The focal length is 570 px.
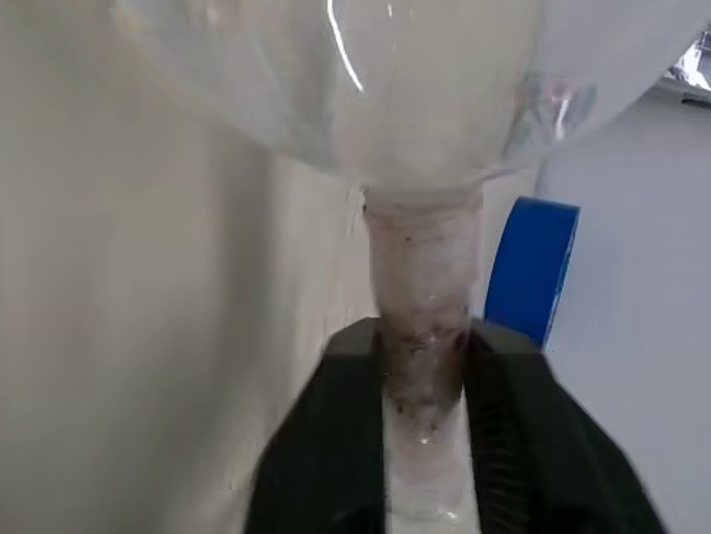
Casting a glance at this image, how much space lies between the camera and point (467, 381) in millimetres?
90

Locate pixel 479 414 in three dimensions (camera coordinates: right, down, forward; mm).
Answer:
(18, 22, 83)

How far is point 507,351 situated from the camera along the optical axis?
79 millimetres

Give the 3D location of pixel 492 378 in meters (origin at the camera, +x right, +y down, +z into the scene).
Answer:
(0.019, 0.016, 0.079)

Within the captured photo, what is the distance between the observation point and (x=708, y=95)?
49.0 cm

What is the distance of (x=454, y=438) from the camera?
3.90 inches

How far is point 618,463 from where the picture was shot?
6.4 cm

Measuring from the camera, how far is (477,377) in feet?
0.280

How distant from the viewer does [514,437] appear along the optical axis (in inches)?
2.70

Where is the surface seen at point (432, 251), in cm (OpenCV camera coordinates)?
(1.1, -0.2, 8.2)

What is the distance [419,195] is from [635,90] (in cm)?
4.4

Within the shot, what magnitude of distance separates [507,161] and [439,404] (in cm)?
4.2

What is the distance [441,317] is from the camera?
0.088 meters

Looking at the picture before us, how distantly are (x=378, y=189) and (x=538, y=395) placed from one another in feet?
0.115

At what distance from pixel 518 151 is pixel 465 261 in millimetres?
18

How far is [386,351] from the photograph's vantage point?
0.300 feet
